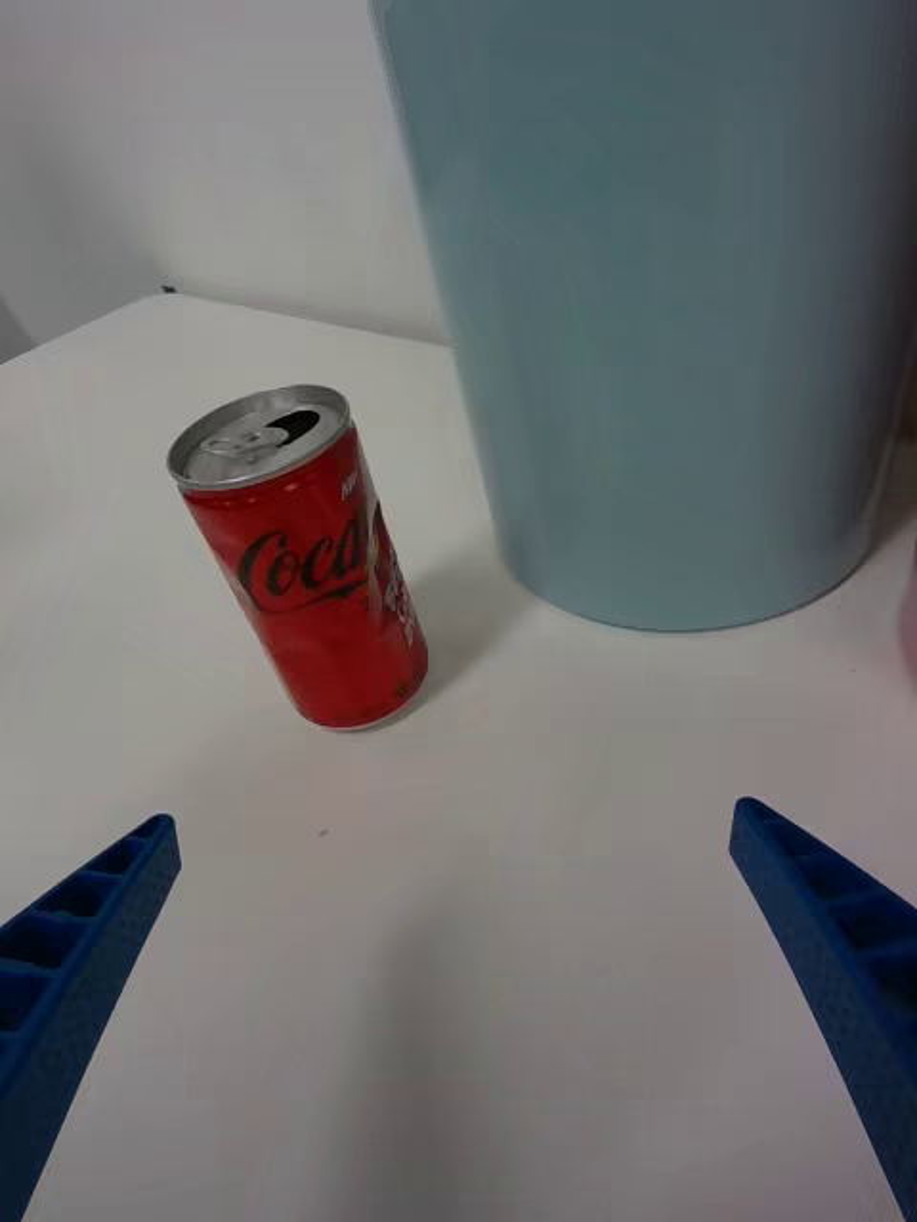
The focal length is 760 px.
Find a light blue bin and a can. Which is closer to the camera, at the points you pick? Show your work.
Light blue bin: at (671, 306), depth ≈ 18.3 cm
Can: at (306, 562), depth ≈ 20.8 cm
Compare the depths: 18.3 < 20.8
Closer: light blue bin
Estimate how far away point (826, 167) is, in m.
0.163
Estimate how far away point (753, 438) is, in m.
0.206
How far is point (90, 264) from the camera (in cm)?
82.8
